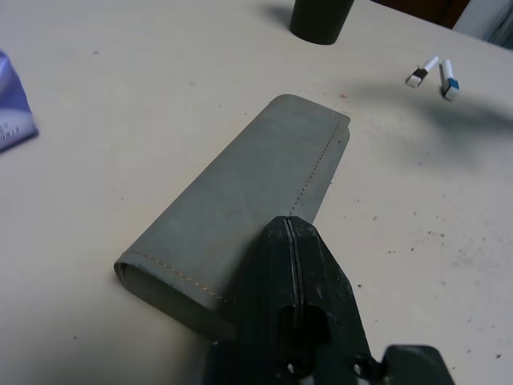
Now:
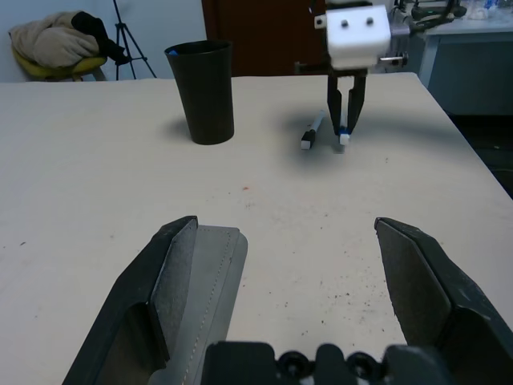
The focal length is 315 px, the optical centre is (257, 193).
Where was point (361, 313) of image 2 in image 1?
[460, 254]
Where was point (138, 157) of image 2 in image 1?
[228, 22]
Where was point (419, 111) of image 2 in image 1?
out of view
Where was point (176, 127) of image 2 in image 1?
[273, 13]
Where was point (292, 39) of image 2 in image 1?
out of view
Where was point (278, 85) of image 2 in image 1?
[387, 18]
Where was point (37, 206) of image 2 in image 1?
[114, 24]
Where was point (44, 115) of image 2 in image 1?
out of view
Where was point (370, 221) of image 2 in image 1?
[477, 176]
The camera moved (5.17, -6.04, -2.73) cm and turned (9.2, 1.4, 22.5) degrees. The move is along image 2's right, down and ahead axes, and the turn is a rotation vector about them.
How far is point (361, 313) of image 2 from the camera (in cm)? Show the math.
Match in image 1: (460, 254)
Lens distortion: small
With the camera's turn undone = (460, 254) rotated by (-9.2, -1.4, -22.5) degrees = (472, 222)
Disparity in x = 472 − 361 = 111 px
Pixels from centre = 472 − 257 = 215 px
Depth = (focal length × move right − pixels from centre × move ahead) ÷ disparity = (315 × 5.17 − 215 × (-2.73)) ÷ 111 = (1628.55 − (-586.95)) ÷ 111 = 2215.5 ÷ 111 = 20.0 cm
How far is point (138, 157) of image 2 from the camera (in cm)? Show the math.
Match in image 1: (228, 22)
Lens distortion: small
With the camera's turn undone = (228, 22) rotated by (-9.2, -1.4, -22.5) degrees = (172, 104)
Disparity in y = 104 − 157 = -53 px
Pixels from centre = 104 − 193 = -89 px
Depth = (focal length × move down − pixels from centre × move ahead) ÷ disparity = (315 × (-6.04) − (-89) × (-2.73)) ÷ (-53) = (-1902.6 − 242.97) ÷ (-53) = -2145.57 ÷ (-53) = 40.5 cm
